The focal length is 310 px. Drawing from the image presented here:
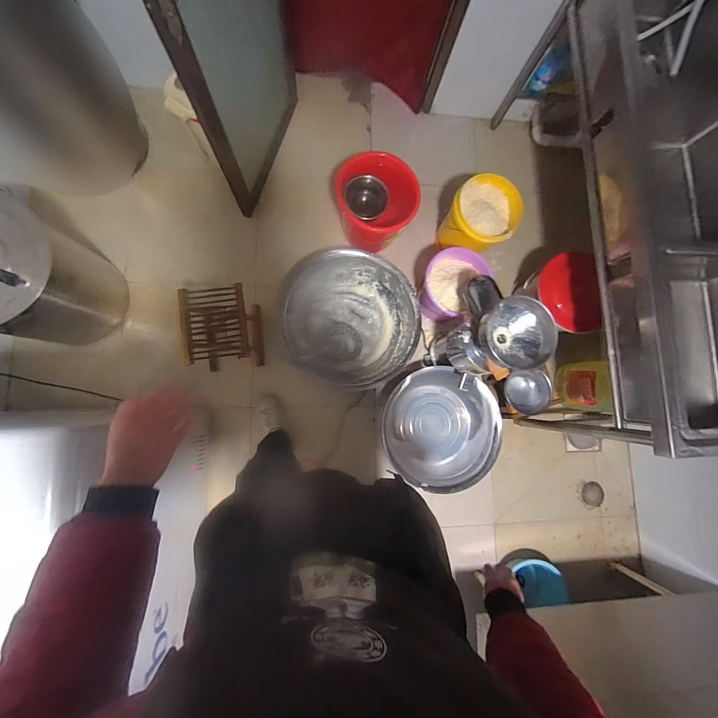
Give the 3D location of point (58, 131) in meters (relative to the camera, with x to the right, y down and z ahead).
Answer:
(-1.237, -0.939, 1.270)

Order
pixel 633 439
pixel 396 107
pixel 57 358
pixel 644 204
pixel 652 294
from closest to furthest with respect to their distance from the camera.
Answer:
pixel 652 294 → pixel 633 439 → pixel 644 204 → pixel 57 358 → pixel 396 107

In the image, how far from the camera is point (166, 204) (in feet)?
5.09

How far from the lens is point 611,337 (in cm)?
106.1

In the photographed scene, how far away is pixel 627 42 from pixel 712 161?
0.59 meters

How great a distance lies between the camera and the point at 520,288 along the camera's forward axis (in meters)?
1.57

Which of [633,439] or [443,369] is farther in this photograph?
[443,369]

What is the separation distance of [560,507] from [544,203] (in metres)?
1.59

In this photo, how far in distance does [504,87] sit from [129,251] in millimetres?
2025

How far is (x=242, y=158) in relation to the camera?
1432mm

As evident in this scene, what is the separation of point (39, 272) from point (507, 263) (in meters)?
2.06

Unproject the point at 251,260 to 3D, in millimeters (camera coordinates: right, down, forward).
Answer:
(-555, -507, 1594)

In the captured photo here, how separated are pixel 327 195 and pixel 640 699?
2.39 meters

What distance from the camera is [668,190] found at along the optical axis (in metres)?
1.15

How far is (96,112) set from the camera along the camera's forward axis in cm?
130.0

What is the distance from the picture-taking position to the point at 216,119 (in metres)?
1.05

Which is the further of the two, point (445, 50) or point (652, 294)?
point (445, 50)

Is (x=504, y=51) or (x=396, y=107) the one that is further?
(x=396, y=107)

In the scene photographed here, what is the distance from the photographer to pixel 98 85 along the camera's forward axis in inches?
49.64

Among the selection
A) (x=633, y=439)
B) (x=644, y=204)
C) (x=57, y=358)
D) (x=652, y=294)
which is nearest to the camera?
(x=652, y=294)

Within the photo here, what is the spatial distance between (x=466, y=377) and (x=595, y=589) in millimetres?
1266

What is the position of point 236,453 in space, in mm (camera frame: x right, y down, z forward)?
(-579, 450, 1461)

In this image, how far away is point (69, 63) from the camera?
1174 mm
